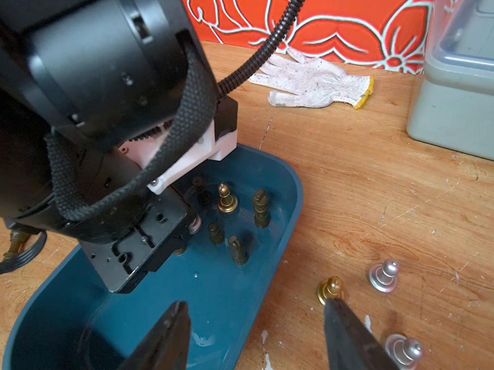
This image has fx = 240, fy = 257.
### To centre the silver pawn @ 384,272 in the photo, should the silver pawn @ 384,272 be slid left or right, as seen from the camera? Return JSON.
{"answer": "left"}

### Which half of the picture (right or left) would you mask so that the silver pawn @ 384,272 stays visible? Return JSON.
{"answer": "left"}

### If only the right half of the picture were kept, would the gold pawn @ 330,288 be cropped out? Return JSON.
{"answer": "no"}

